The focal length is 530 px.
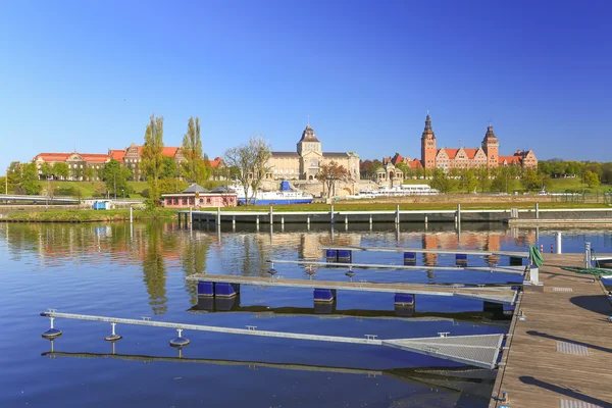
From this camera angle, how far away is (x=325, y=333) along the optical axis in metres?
18.3

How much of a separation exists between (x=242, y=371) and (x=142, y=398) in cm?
286

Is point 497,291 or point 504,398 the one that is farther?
point 497,291

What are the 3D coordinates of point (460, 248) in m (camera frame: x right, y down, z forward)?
(12.66, 3.64, 43.03)

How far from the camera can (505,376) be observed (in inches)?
423

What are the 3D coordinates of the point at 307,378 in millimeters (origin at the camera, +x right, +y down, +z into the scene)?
(41, 4694, 14094)

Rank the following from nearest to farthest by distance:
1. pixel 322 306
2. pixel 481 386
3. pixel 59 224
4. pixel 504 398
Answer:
pixel 504 398 → pixel 481 386 → pixel 322 306 → pixel 59 224

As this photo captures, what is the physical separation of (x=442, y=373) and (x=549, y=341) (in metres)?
2.90

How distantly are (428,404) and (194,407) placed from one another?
18.0 ft

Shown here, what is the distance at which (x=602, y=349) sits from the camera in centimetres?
1239

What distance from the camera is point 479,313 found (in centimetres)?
2078

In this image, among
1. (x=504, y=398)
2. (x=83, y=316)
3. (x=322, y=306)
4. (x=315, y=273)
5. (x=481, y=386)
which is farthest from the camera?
(x=315, y=273)

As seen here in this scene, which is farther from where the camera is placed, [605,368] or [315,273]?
[315,273]

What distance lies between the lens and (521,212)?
73.4 meters

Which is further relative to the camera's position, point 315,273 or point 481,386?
point 315,273

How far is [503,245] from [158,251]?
28912mm

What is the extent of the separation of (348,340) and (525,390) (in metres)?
5.90

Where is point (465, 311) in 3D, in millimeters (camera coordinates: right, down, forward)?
(6425, 4331, 21141)

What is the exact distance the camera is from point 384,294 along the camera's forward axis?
24.5m

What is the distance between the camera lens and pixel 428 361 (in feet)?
50.1

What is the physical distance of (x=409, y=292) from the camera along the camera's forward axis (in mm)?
20766

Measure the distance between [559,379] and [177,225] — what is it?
217 ft

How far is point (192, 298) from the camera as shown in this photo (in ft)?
79.3
